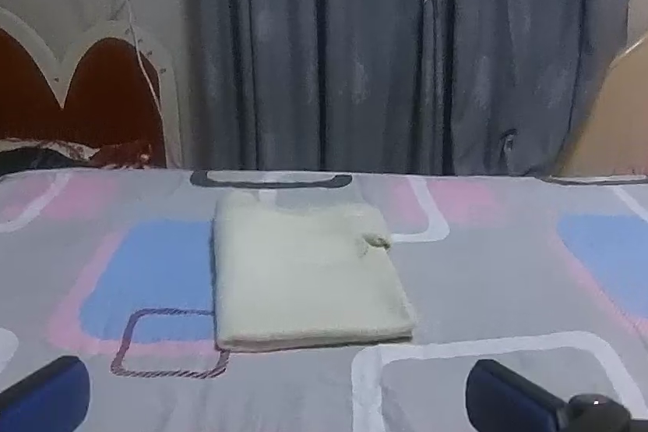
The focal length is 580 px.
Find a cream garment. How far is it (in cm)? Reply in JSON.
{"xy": [311, 274], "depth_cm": 57.5}
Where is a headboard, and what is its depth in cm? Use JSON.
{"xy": [13, 79], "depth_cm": 172.0}
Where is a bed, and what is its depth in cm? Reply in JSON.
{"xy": [431, 392], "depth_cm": 44.1}
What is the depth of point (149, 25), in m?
1.695
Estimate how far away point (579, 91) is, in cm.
154.6
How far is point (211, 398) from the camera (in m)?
0.449
